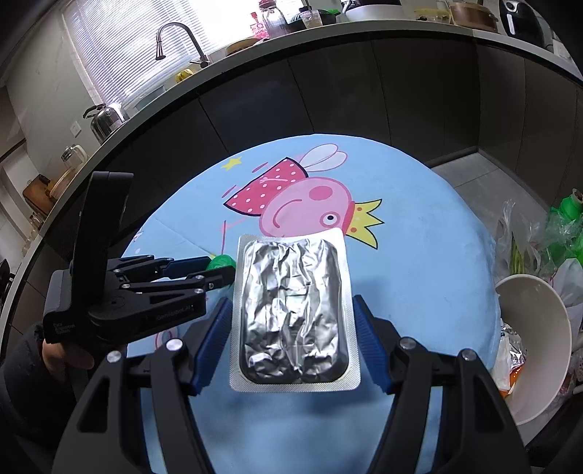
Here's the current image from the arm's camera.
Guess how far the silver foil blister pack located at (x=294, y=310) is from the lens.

4 inches, roughly.

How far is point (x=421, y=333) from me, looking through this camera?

5 inches, roughly.

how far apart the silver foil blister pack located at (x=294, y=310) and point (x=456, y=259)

roughly 5 inches

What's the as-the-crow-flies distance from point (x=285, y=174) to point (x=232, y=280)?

Approximately 7 inches.

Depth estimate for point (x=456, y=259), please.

The depth is 6 inches.

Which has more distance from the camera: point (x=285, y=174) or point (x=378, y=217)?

Point (x=285, y=174), it's more distant.

